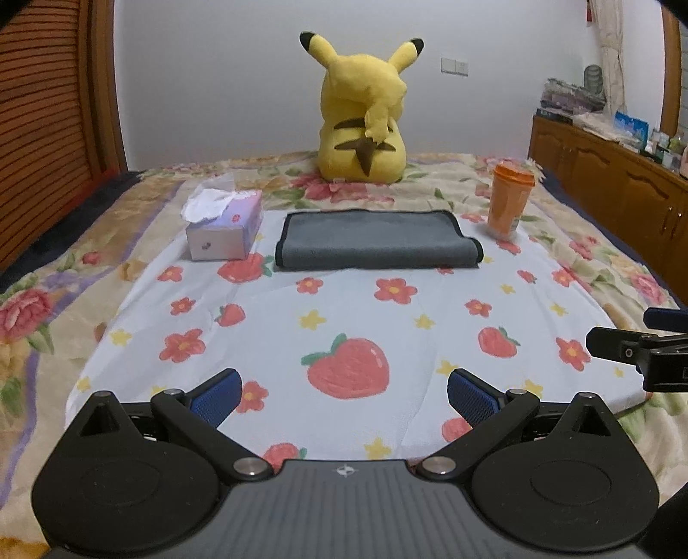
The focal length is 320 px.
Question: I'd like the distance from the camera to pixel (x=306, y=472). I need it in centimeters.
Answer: Around 5.8 cm

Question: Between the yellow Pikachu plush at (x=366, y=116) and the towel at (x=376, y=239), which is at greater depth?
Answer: The yellow Pikachu plush

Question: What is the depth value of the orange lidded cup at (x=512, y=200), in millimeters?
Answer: Around 481 mm

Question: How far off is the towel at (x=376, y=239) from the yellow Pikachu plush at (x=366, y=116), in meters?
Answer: Around 0.392 m

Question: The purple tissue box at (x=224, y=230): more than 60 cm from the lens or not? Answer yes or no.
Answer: No

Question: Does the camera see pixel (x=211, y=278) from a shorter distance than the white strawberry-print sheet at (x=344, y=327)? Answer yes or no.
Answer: No

